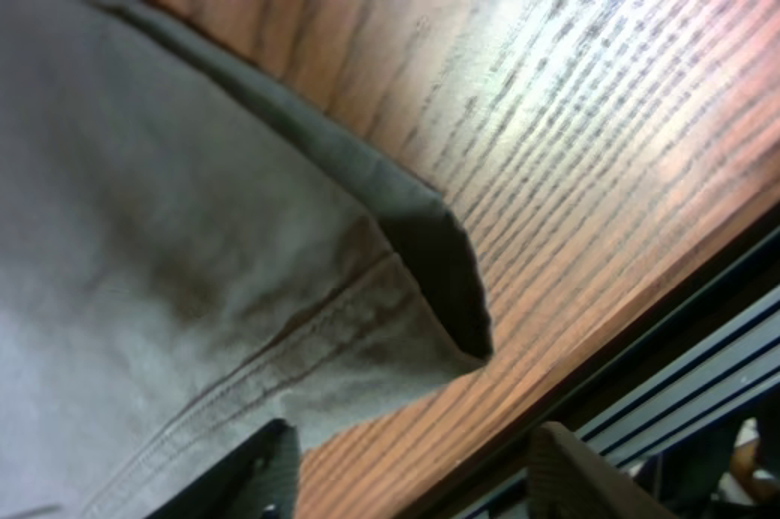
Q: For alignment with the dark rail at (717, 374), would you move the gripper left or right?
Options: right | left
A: right
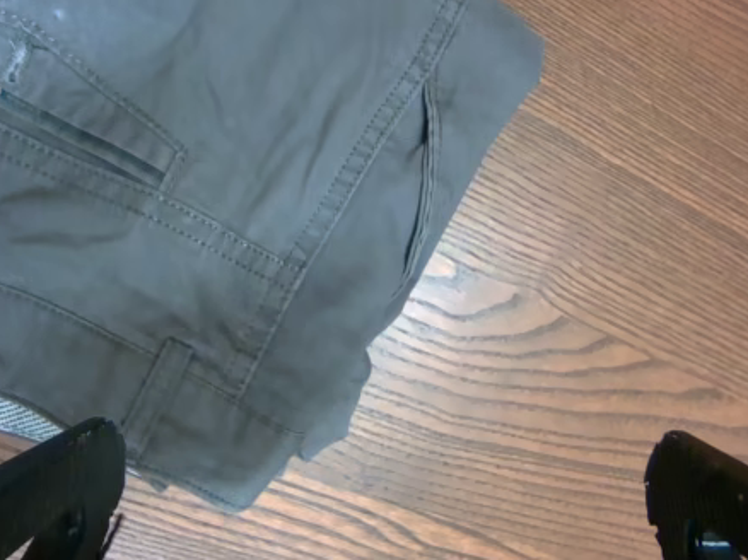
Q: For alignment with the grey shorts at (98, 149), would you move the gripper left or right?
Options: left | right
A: left
